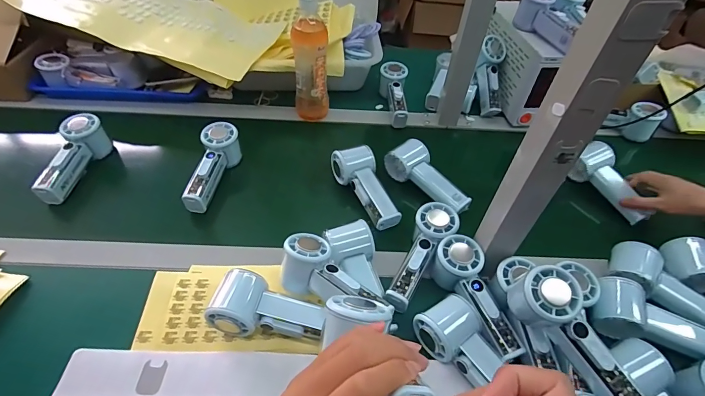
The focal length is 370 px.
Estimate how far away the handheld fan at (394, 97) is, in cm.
75.4
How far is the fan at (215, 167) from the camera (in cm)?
58.8
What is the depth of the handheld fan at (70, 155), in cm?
58.8
